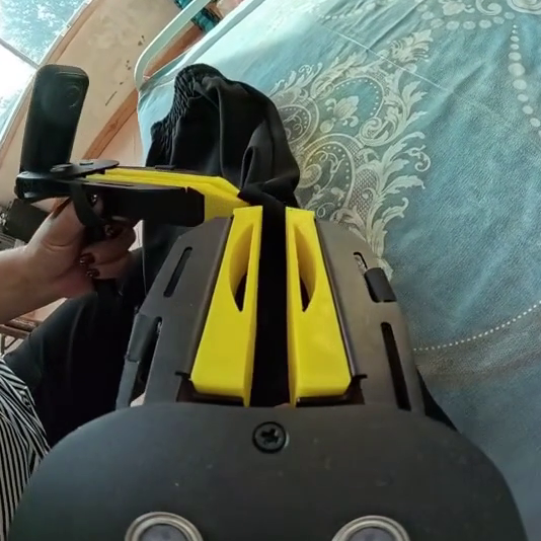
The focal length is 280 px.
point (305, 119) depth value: 35.3 centimeters
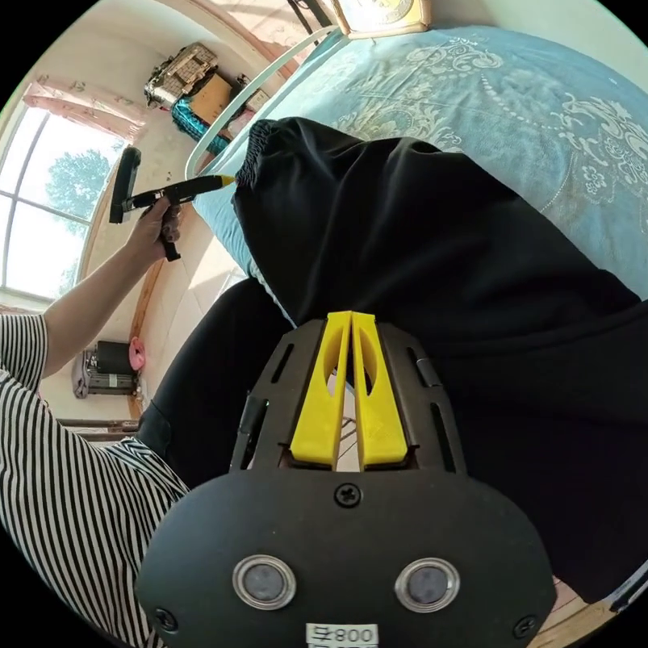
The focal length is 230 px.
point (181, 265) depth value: 231.1 centimeters
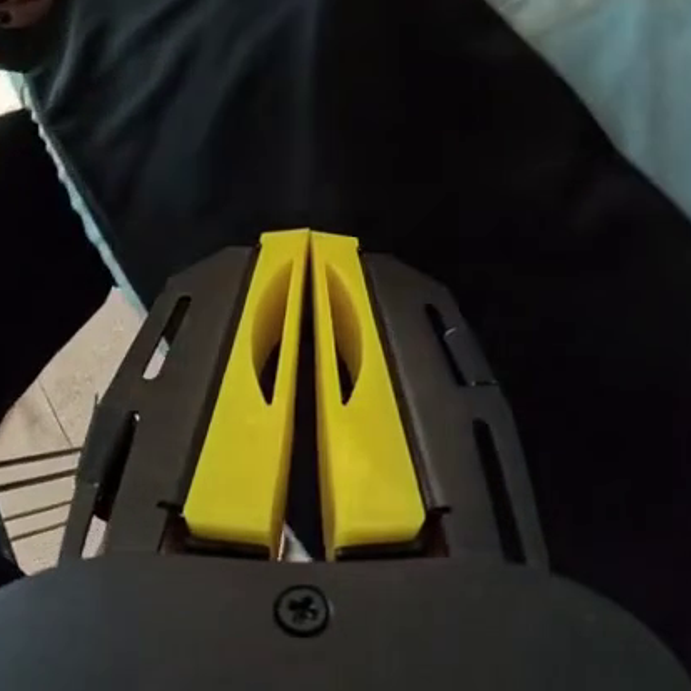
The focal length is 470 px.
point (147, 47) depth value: 30.5 centimeters
